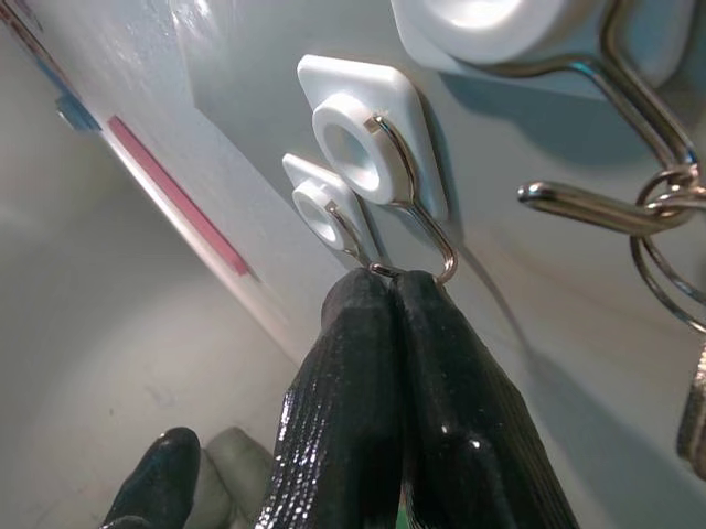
Is the surface at 329,144 further away from the camera than the surface at 406,72?
=> yep
Is the surface at 359,316 further away from the camera than the surface at 349,45?
=> nope
Is the surface at 328,334 further away from the camera than the surface at 331,234?
=> nope
Using depth, how far is the surface at 399,499 from the surface at 406,72? Report lengths in inches.
=> roughly 3.1 inches
distance the surface at 328,334 and the surface at 329,144
Report lengths in inches.
=> roughly 2.6 inches
